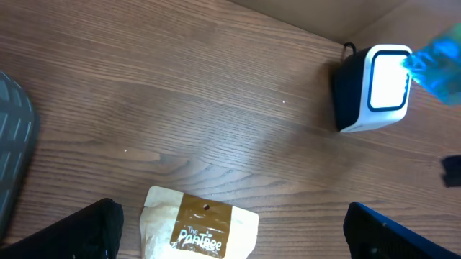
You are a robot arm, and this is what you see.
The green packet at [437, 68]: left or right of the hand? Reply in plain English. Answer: The side of the gripper that the green packet at [437, 68] is on is the right.
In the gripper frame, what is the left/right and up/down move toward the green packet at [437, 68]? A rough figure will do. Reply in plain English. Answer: To center the green packet at [437, 68] on the tool axis, the gripper moves 0.22 m right and 0.02 m up.
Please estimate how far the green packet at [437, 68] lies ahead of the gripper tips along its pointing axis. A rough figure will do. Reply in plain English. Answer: The green packet at [437, 68] lies ahead of the gripper tips, along the gripper axis, by 0.18 m.
